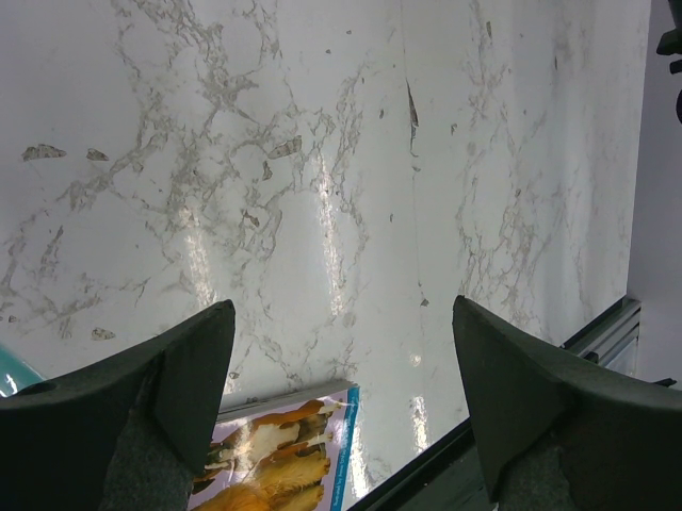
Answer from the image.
Question: If I'm looking through this camera, how far away is pixel <311, 230>?
(A) 28.5 cm
(B) 13.2 cm
Answer: (A)

Question: Could you figure out which of pixel <329, 390> and pixel <466, 246> is farther away?
(A) pixel <329, 390>
(B) pixel <466, 246>
Answer: (B)

Question: Which would the camera see as farther away: pixel <549, 42> or pixel <68, 363>?
(A) pixel <549, 42>
(B) pixel <68, 363>
Answer: (A)

Question: Next, the distance between pixel <311, 230> and pixel <348, 490>.
(A) 36.0 cm
(B) 22.5 cm
Answer: (B)

Question: Depth reading at pixel <348, 490>?
(A) 34.9 cm
(B) 19.9 cm
Answer: (A)

Question: What distance separates pixel <630, 185> from the camera?
(A) 64.5 cm
(B) 145.0 cm
(C) 96.7 cm
Answer: (A)

Question: Estimate the true distance between pixel <630, 185> and pixel <329, 390>.
(A) 13.6 cm
(B) 28.7 cm
(C) 60.5 cm
(D) 6.5 cm
Answer: (C)

